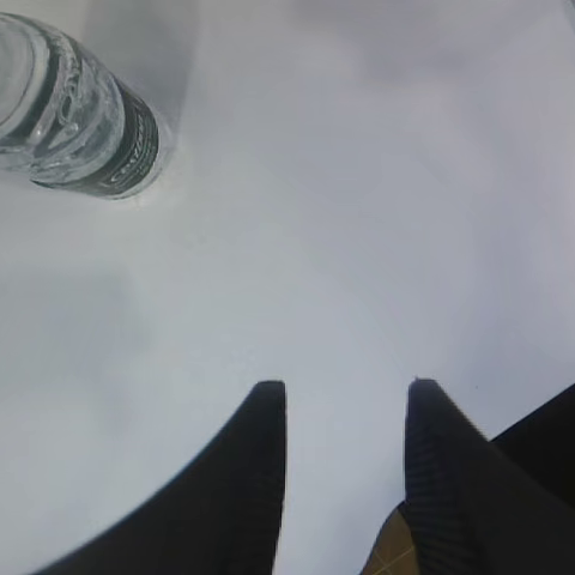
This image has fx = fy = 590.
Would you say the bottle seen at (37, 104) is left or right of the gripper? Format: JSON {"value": "left"}
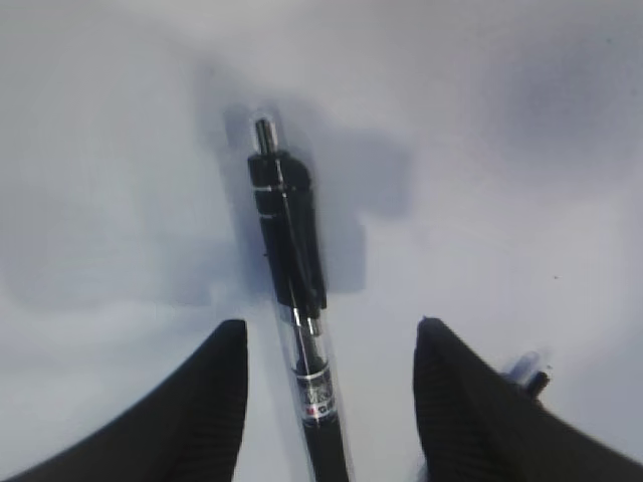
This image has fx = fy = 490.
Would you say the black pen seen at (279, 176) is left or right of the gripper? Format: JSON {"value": "left"}
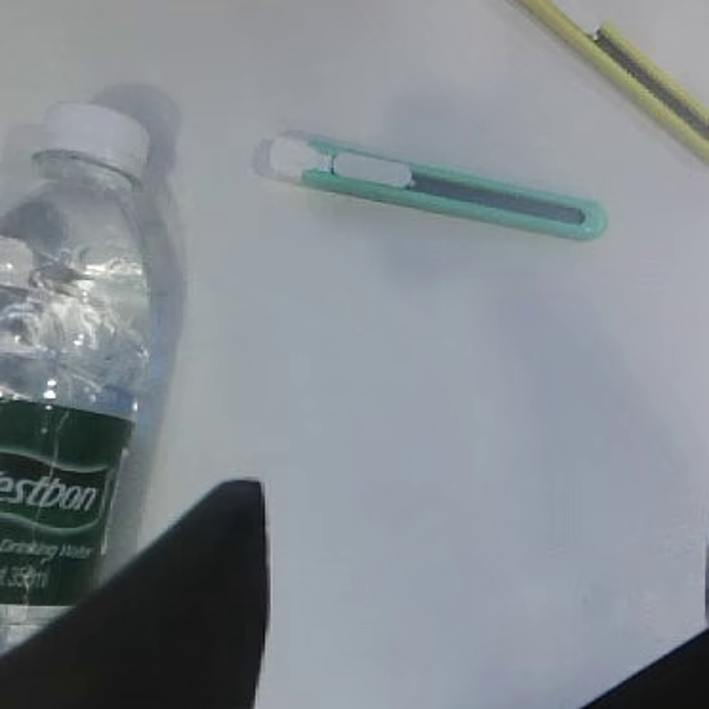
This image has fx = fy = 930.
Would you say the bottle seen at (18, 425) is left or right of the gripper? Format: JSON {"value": "left"}
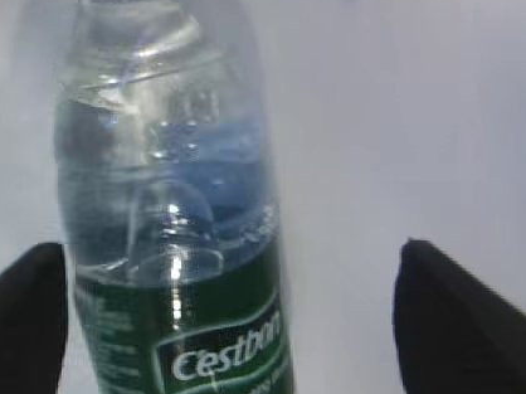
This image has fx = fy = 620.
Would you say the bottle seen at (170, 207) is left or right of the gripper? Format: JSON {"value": "left"}
